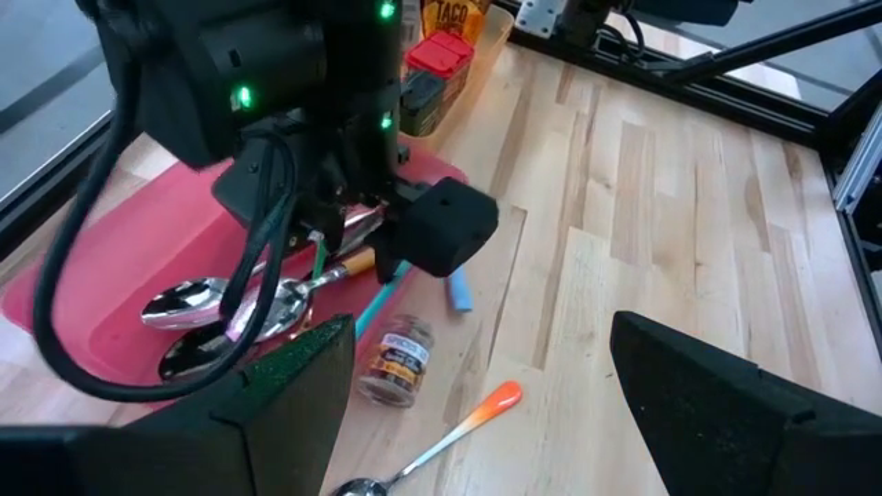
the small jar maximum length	63 millimetres
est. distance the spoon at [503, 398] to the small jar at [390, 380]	93 millimetres
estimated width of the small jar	36 millimetres
